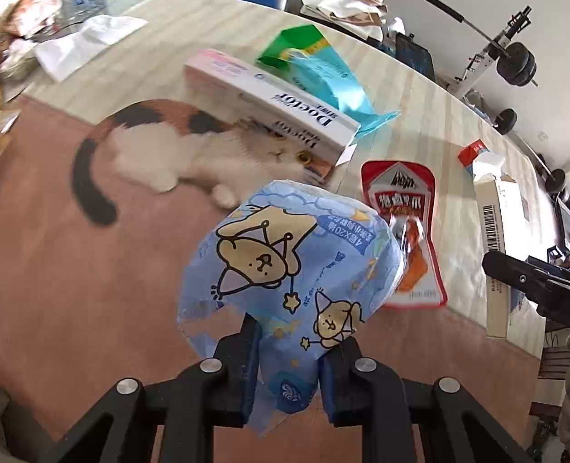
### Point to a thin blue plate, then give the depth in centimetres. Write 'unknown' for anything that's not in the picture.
unknown

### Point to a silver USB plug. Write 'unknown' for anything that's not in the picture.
unknown

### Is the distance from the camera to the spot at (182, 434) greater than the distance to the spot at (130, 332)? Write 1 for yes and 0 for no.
0

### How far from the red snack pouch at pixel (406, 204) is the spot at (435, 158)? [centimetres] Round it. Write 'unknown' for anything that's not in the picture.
14 centimetres

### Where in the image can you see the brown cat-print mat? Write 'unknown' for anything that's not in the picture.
(57, 259)

